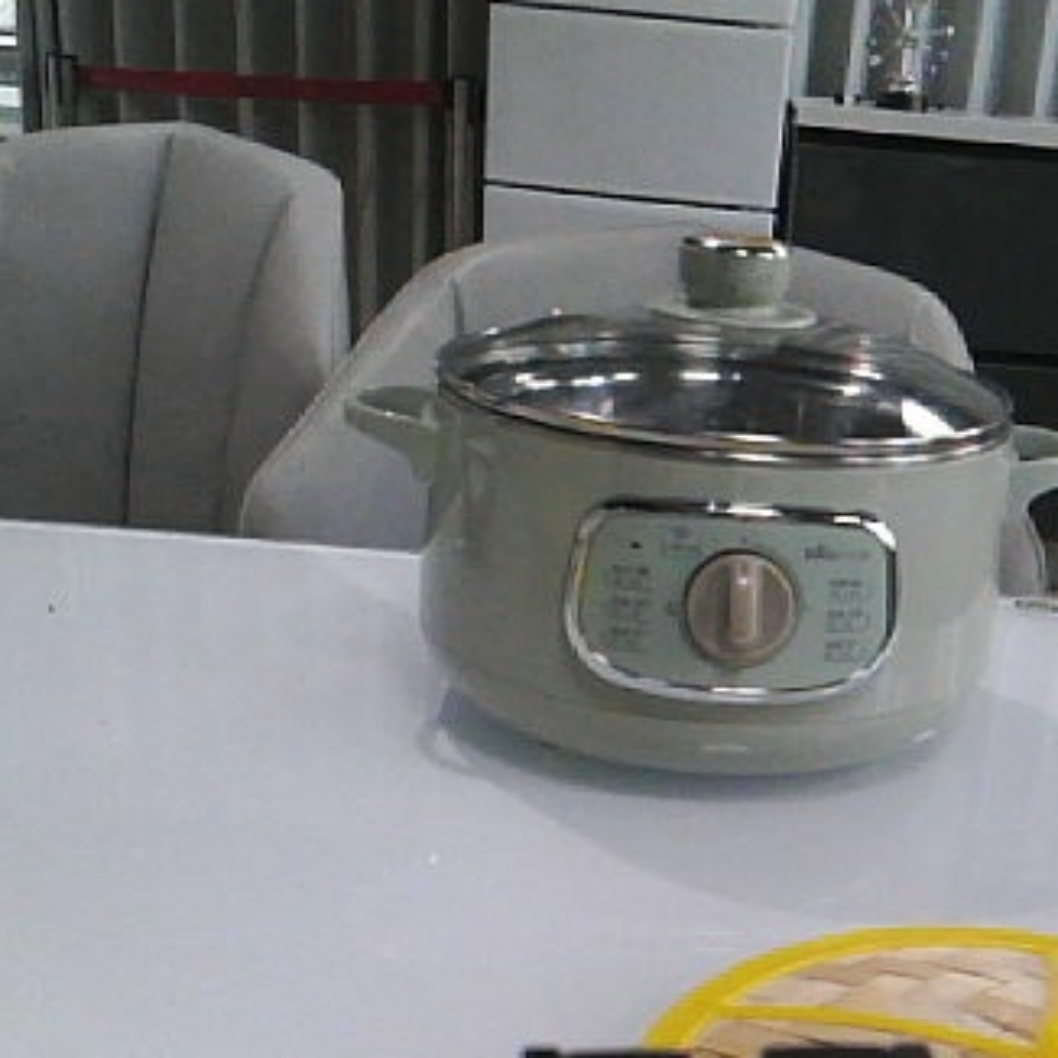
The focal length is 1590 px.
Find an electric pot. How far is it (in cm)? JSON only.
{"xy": [709, 553], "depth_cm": 56.2}
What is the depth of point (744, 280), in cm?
63.7
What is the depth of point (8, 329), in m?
1.494
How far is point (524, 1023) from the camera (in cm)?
46.8
